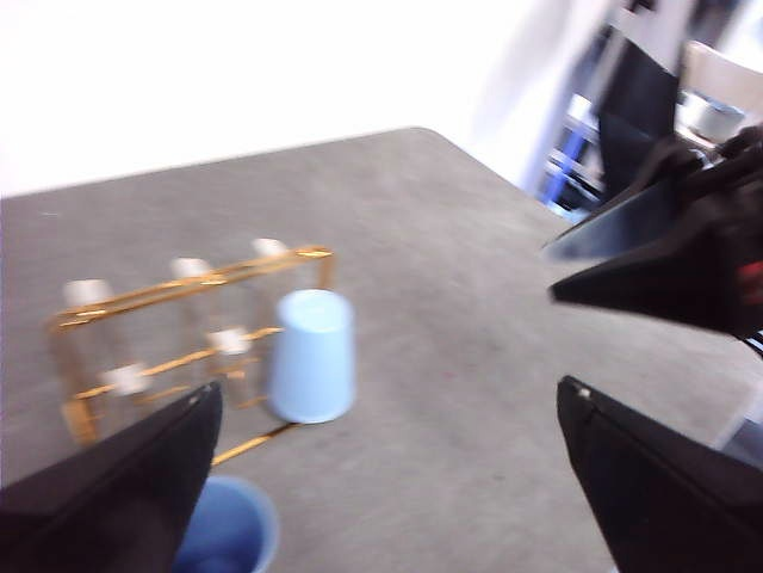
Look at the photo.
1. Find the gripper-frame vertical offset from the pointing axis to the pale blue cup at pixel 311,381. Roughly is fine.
It's 7 in down.
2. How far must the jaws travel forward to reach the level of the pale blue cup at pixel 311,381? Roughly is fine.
I'd say 13 in.
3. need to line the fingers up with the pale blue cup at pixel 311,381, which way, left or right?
Should be left.
